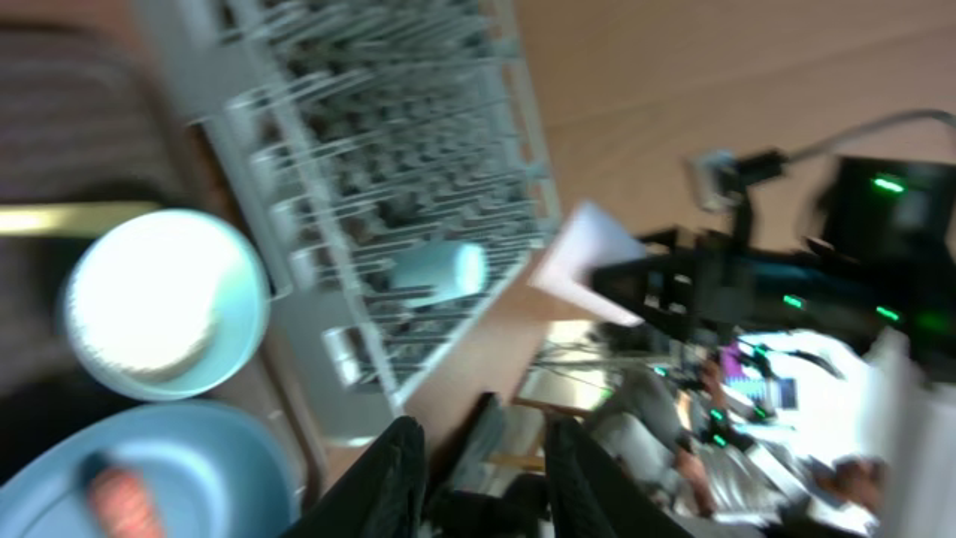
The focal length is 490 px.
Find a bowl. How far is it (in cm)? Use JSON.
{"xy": [174, 260], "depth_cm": 34.2}
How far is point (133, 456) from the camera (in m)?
0.313
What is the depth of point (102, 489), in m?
0.285
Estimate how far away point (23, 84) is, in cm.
28.8
